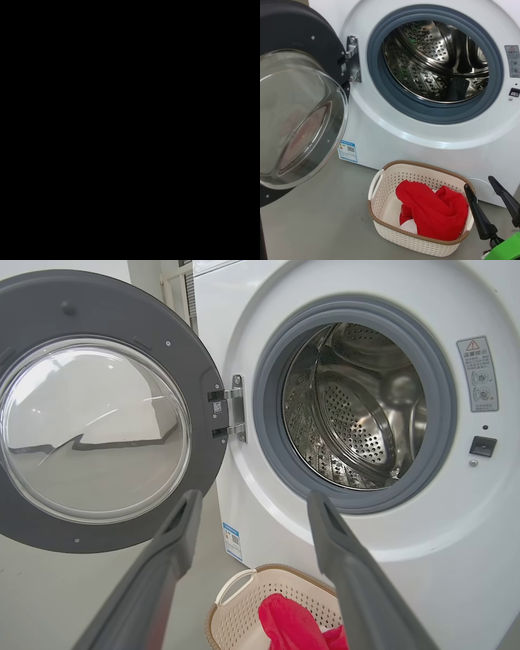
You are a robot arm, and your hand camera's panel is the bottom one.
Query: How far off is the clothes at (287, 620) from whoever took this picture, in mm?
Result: Approximately 462 mm.
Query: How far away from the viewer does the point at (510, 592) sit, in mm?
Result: Approximately 328 mm.
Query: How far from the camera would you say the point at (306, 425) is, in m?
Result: Approximately 0.848 m.
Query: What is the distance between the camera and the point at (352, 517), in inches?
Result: Approximately 18.9 in.
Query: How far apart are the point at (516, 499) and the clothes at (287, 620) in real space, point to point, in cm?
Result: Approximately 38.3 cm.
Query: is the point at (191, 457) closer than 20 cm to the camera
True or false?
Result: False.
